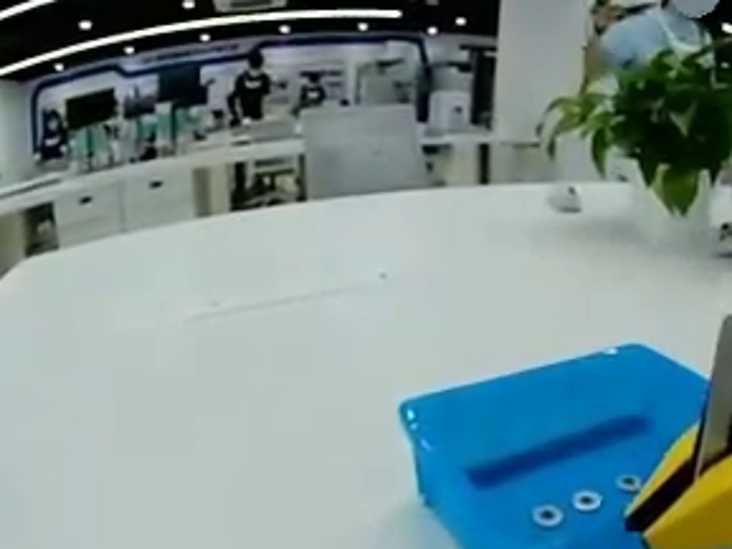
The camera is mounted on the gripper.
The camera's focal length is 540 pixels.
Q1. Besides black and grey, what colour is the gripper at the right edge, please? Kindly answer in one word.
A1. Yellow

Q2. What distance is the blue container at 472,507 from the camera at? Use a full sentence.
A2. From the lens, the blue container at 472,507 is about 0.193 meters away.

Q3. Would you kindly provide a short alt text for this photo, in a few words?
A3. Blue bin with small rings on a white table

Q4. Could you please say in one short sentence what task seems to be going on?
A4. The gripper seems to be working at a blue bin, perhaps to pick up or drop off small ring-shaped pieces.

Q5. Given point 482,400 and the table at 219,423, return the one closer to the camera. Use a full sentence.
A5. Comparing point 482,400 with the table at 219,423, the nearer to the camera is point 482,400.

